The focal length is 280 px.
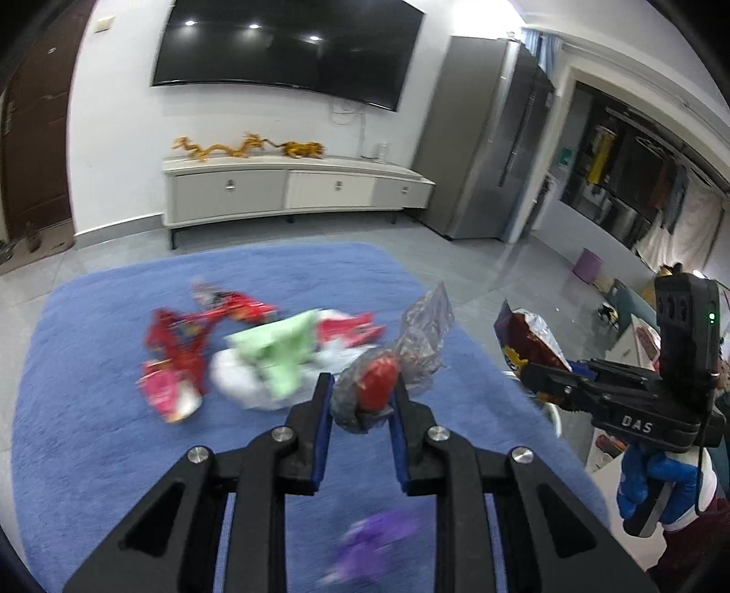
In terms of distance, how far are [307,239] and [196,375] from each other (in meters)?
1.385

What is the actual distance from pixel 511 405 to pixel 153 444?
371mm

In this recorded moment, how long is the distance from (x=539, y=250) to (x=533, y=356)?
356.0cm

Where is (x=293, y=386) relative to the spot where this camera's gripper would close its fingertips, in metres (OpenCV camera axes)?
(-0.053, 0.028, 0.078)

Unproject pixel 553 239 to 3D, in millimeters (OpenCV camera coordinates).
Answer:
(2736, -964, 3212)

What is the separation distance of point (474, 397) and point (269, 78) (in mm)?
1625

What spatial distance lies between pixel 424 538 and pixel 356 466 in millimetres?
85

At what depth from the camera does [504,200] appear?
7.085ft

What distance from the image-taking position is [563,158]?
2707mm

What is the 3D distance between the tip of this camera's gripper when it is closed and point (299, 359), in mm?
109

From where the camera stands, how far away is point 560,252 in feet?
10.402

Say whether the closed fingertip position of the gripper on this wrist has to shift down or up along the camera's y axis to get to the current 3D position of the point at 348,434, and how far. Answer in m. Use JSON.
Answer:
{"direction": "down", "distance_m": 0.075}

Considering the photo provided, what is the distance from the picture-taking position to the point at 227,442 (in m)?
0.188

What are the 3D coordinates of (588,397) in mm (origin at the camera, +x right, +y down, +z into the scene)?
(131, 52, 115)

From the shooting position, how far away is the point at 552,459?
228mm

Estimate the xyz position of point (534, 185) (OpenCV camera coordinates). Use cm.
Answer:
(175.7, -122.6, 224.0)

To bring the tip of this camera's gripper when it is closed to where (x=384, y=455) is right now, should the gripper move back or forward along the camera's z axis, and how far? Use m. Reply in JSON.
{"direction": "forward", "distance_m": 0.084}

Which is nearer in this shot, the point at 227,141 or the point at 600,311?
the point at 227,141

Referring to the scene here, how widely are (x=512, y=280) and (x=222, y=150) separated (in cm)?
205.8

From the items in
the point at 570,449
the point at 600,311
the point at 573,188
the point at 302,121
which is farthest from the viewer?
the point at 573,188

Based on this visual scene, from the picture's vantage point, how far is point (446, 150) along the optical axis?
5.971 ft

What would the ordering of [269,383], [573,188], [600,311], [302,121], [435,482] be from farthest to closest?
1. [573,188]
2. [600,311]
3. [302,121]
4. [269,383]
5. [435,482]

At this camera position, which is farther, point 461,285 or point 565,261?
point 565,261

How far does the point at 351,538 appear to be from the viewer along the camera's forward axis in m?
0.151

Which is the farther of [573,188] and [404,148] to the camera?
[573,188]

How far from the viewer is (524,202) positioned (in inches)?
91.37

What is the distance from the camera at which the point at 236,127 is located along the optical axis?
1.171 metres
